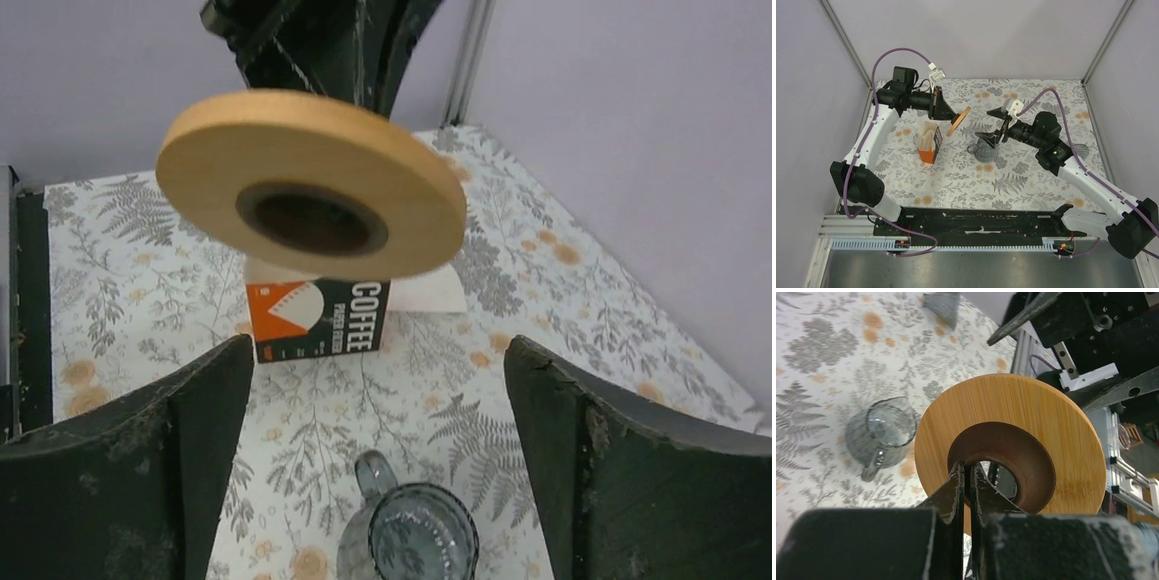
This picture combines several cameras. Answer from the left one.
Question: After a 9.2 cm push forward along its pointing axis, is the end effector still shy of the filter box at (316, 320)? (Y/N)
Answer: Y.

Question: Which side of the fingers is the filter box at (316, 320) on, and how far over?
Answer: Left 6.1 cm.

